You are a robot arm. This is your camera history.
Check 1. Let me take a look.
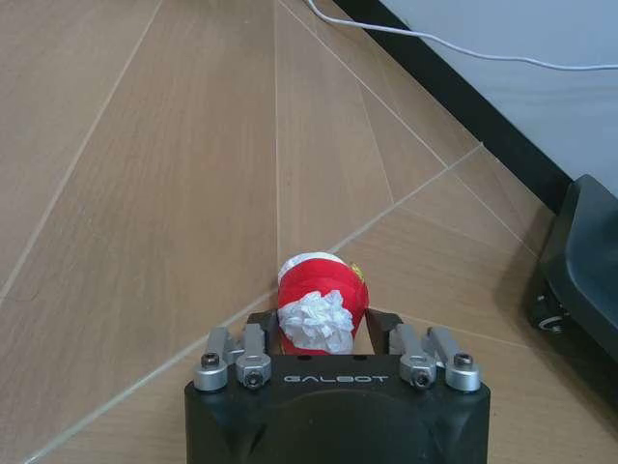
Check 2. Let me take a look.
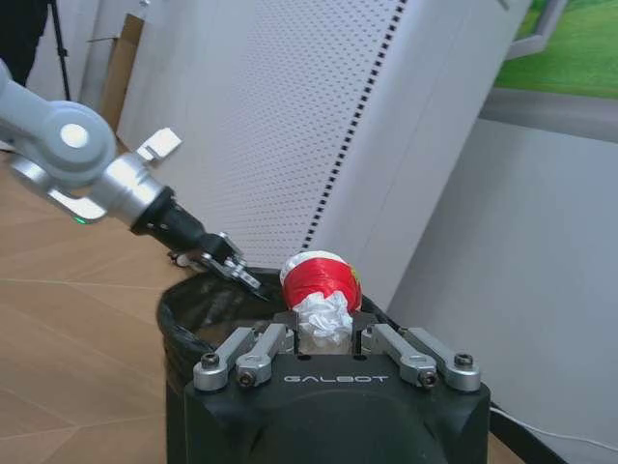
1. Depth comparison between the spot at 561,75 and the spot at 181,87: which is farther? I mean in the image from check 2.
the spot at 181,87
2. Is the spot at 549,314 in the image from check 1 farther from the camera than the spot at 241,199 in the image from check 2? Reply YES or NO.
NO
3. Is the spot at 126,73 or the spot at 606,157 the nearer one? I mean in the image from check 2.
the spot at 606,157
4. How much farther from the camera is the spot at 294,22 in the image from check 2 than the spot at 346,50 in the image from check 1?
15.6 centimetres
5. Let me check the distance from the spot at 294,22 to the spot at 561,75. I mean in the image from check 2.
63.4 centimetres
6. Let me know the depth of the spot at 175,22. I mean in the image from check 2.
165.9 centimetres
